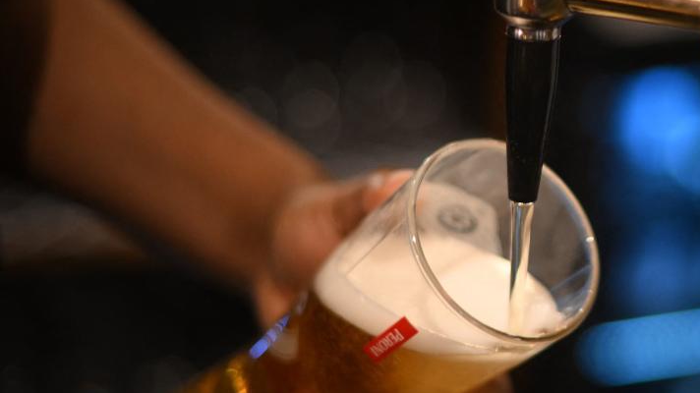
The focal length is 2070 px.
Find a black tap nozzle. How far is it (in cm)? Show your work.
Pixel: (529, 105)
Opposite edges: (523, 201), (534, 29)
Size in pixels = √((534 - 523)² + (201 - 29)²) = 172 px
Physical size ≈ 4.9 cm
Distance from the camera = focal length × physical size / size in pixels = 2070 × 4.9 / 172 = 59.0 cm
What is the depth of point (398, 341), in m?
0.717
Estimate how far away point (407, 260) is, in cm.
73.7
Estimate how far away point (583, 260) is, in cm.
75.8
